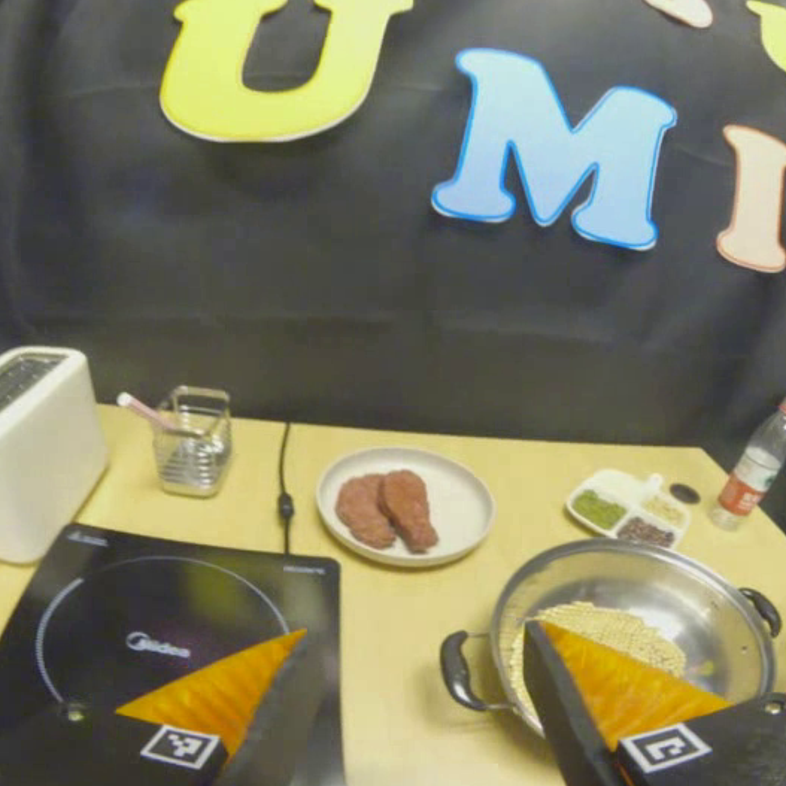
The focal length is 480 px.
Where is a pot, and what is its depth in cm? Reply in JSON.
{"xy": [636, 577], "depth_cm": 44.1}
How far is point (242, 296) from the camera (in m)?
0.645
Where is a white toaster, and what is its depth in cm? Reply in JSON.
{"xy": [32, 458], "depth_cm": 34.9}
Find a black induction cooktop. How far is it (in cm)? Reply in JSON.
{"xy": [137, 607], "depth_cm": 30.9}
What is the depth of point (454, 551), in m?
0.489
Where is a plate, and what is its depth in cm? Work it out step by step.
Pixel: (457, 492)
Opposite edges: (316, 507), (494, 507)
Apparent span = 494 - 316 = 178 px
True span: about 22.0 cm
Depth = focal length * true span / apparent span = 480 * 22.0 / 178 = 59.3 cm
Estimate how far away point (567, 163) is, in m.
0.610
